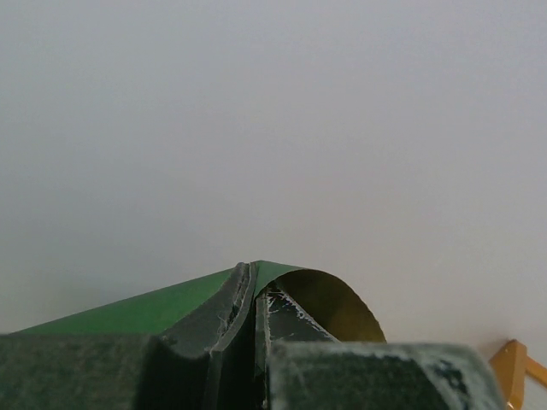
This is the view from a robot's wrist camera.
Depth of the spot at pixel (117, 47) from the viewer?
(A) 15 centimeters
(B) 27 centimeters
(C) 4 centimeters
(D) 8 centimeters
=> (B)
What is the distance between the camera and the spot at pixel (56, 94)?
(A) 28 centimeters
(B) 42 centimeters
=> (A)
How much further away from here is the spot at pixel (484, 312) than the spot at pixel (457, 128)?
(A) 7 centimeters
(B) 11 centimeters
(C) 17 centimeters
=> (A)
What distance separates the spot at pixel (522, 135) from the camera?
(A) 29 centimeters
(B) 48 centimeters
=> (A)
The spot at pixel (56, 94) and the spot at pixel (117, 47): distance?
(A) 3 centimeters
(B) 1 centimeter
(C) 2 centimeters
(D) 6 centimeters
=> (D)
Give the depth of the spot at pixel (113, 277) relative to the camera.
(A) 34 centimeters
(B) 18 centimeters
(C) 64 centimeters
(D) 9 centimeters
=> (A)
